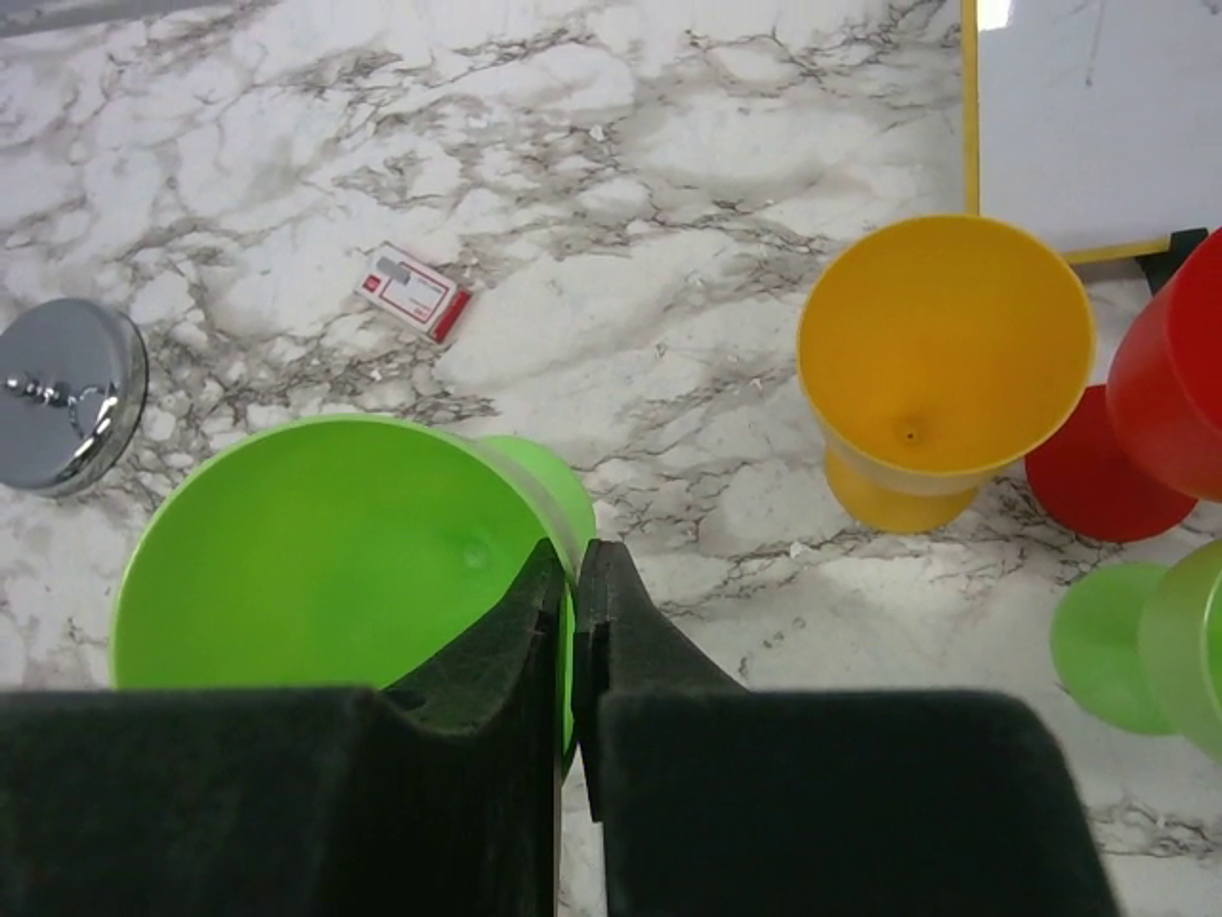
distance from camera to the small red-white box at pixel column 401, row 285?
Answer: Somewhere near 46.4 cm.
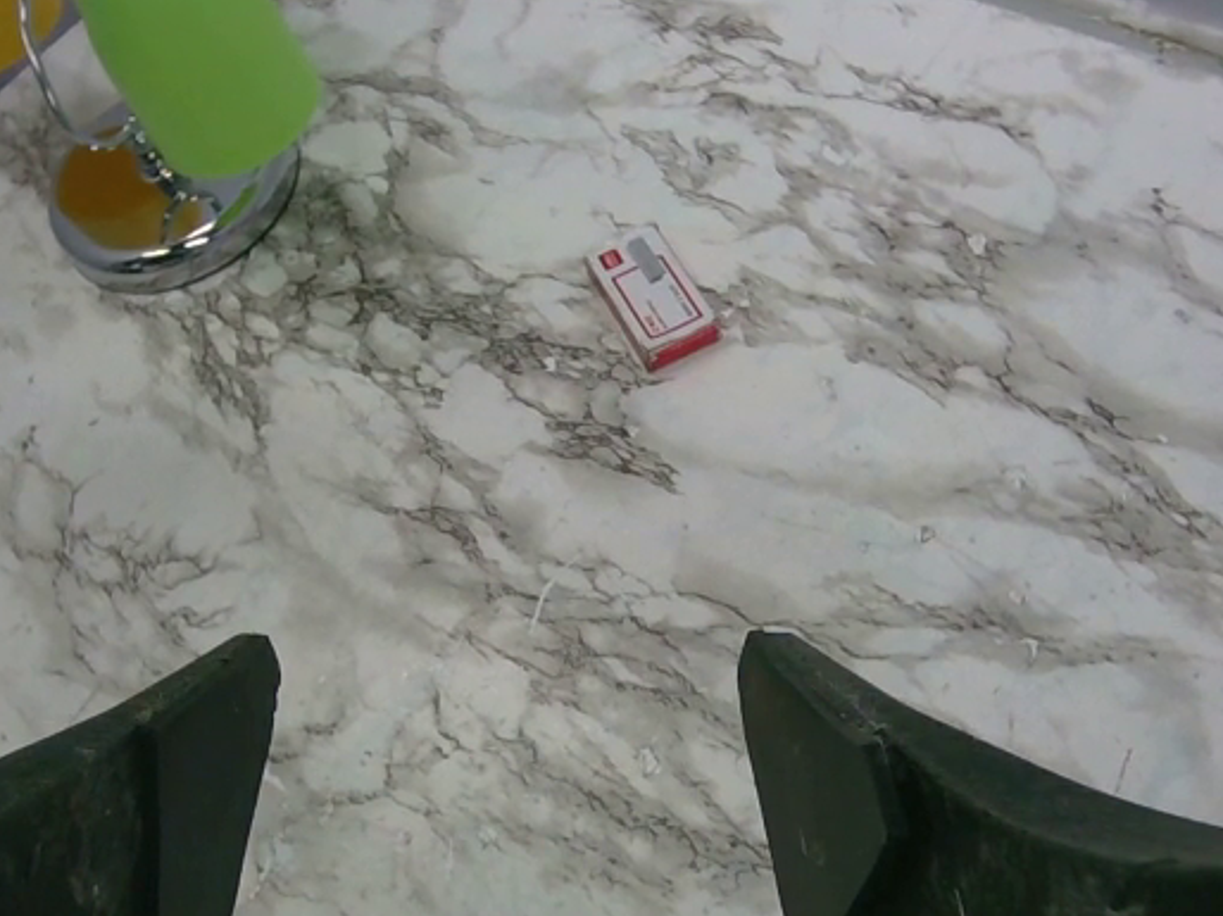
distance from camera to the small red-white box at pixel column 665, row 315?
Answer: Somewhere near 42.7 cm.
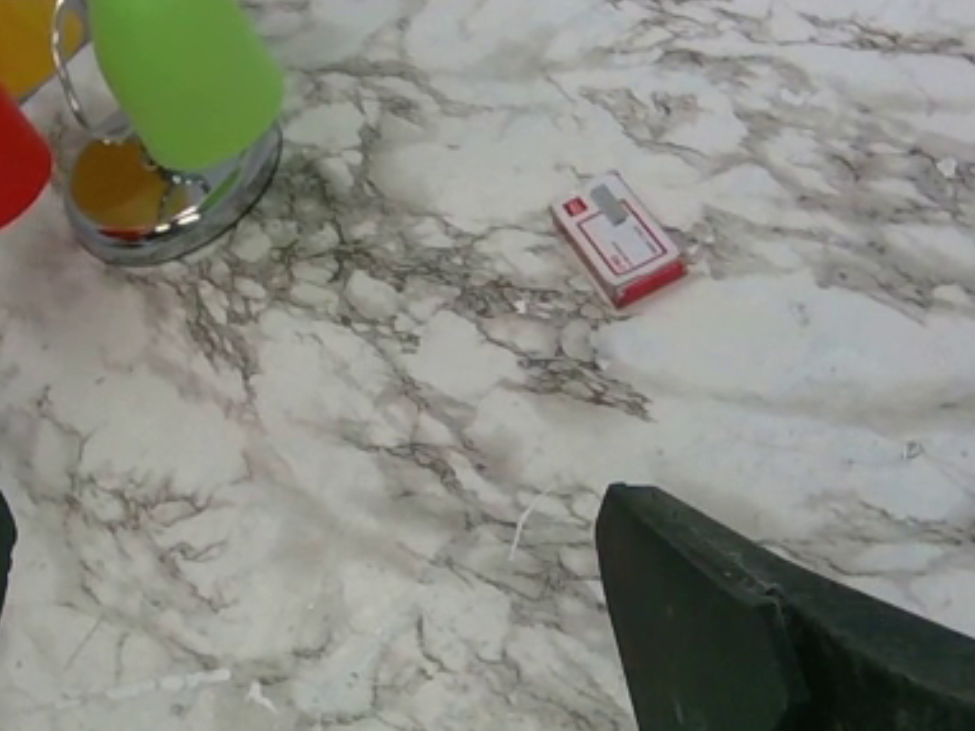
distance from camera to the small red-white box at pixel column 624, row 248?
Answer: Somewhere near 47.7 cm.
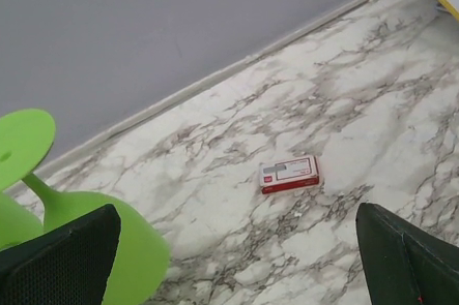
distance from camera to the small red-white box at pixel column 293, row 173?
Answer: Somewhere near 48.2 cm.
